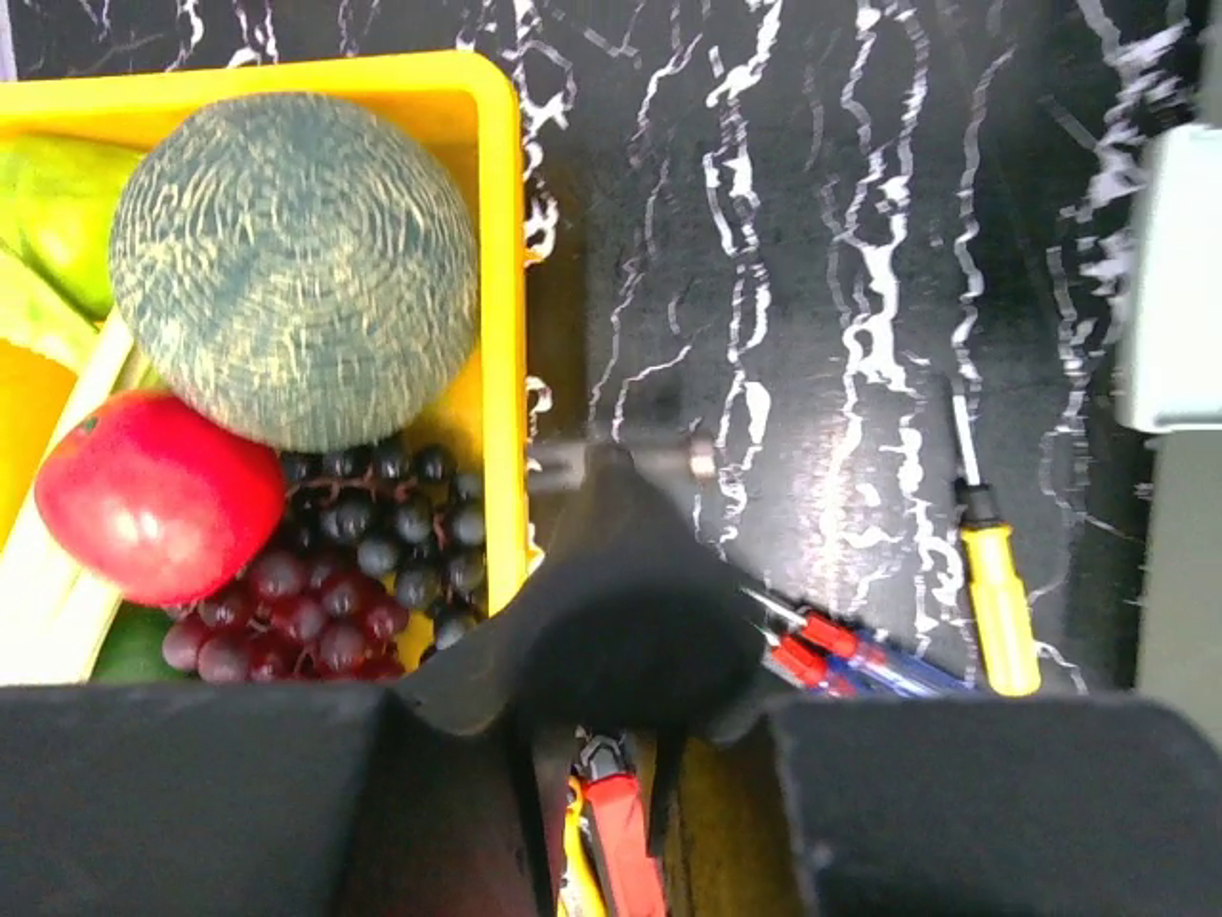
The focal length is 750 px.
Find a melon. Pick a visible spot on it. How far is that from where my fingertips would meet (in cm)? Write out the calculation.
Where the fingertips would meet: pixel (604, 562), depth: about 14.9 cm
Melon: pixel (294, 258), depth: about 22.0 cm
Forward = object depth - fingertip depth = 22.0 - 14.9 = 7.1 cm
Right of the fingertips: about -9.3 cm
Down from the fingertips: about -8.1 cm
Distance = sqrt(forward^2 + right^2 + down^2) = sqrt(7.1^2 + (-9.3)^2 + (-8.1)^2) = 14.2 cm
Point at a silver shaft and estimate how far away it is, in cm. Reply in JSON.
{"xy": [957, 386], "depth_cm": 32.5}
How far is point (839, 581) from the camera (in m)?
0.346
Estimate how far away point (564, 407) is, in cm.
34.4
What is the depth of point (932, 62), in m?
0.305
